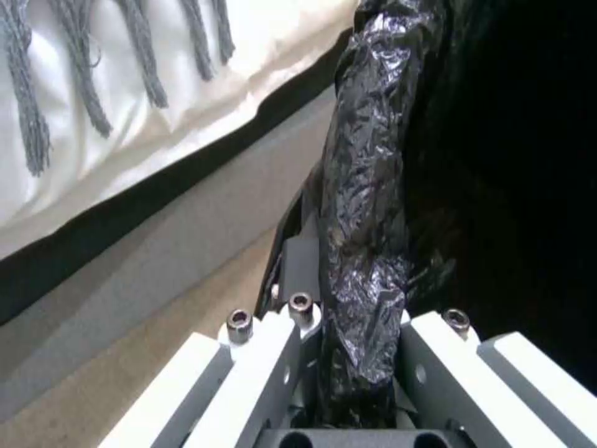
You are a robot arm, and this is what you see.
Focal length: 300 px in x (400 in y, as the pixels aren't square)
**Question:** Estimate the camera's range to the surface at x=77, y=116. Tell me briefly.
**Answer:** 26.8cm or so.

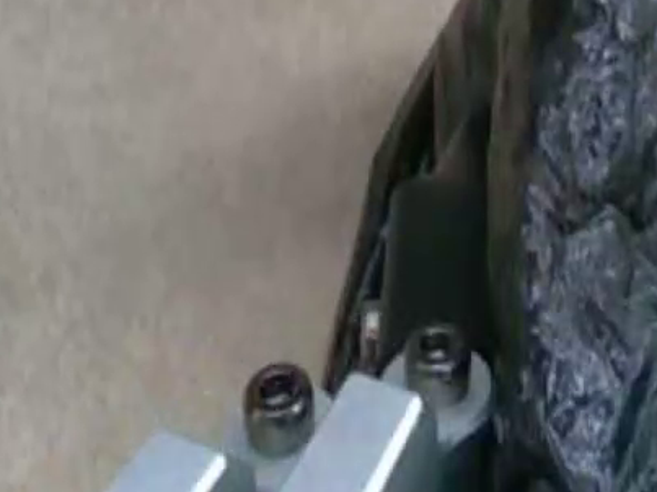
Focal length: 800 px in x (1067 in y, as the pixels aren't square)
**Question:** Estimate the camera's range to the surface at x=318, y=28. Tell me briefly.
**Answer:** 35.7cm or so.

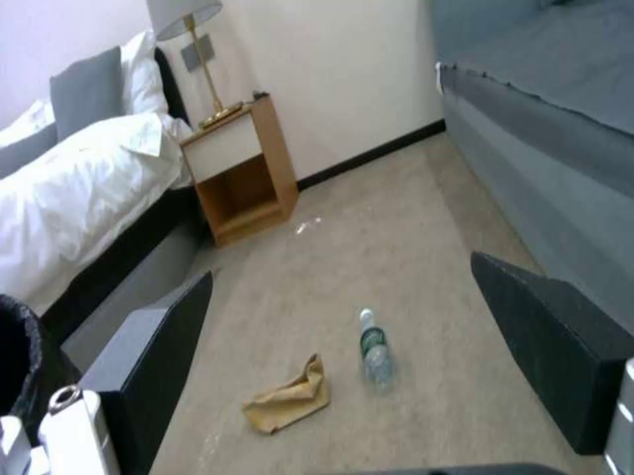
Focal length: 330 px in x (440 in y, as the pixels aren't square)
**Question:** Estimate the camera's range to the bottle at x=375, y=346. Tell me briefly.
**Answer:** 63.2cm or so.

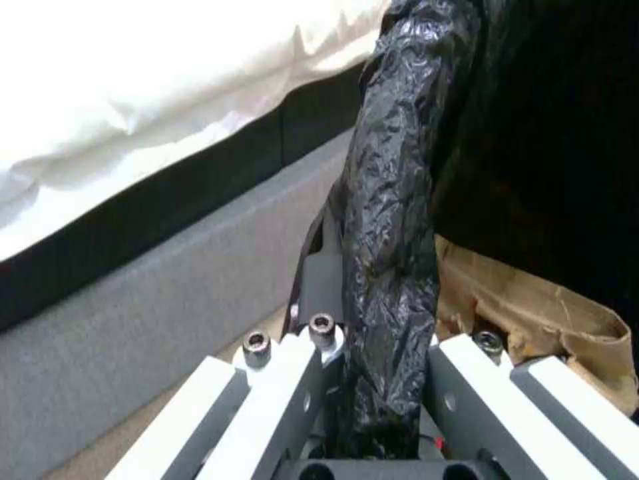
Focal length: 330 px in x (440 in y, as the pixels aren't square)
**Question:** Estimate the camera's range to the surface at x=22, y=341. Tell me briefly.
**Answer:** 33.7cm or so.

